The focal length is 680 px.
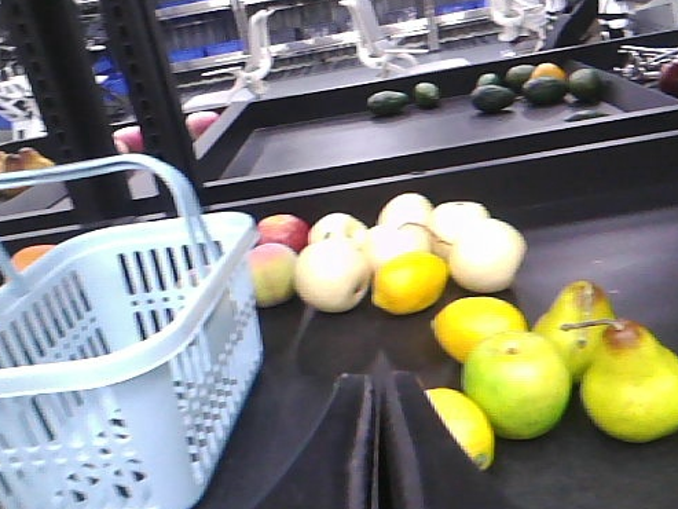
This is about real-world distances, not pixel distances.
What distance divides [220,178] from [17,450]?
0.937 m

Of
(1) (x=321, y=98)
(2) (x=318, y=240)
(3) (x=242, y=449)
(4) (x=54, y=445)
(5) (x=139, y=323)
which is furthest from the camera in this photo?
(1) (x=321, y=98)

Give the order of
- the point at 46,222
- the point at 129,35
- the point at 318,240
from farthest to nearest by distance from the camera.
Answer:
the point at 46,222
the point at 129,35
the point at 318,240

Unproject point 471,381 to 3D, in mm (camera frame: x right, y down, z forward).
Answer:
(100, 97, 515)

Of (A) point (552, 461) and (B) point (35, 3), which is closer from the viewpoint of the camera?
(A) point (552, 461)

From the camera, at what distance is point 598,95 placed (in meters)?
1.416

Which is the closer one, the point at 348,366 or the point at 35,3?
the point at 348,366

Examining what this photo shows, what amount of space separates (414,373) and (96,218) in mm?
631

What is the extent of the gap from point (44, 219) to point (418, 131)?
749mm

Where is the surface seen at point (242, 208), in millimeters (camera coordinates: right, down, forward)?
(-138, -66, 986)

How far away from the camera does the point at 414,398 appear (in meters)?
0.106

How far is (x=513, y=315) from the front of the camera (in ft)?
1.944

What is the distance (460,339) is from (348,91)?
1.247 meters

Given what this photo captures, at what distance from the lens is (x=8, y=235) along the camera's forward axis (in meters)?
1.059

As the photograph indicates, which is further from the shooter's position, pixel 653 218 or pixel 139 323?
pixel 653 218

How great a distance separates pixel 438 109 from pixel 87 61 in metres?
0.851

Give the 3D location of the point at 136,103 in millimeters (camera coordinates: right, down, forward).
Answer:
(-282, -211, 972)

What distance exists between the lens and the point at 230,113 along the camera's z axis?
5.468 ft

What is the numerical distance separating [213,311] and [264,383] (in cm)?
14.7

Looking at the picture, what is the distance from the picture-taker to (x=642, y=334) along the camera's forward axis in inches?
18.50

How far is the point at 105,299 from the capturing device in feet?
2.307

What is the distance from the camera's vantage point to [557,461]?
19.24 inches

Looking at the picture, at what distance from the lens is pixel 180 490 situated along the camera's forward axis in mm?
498
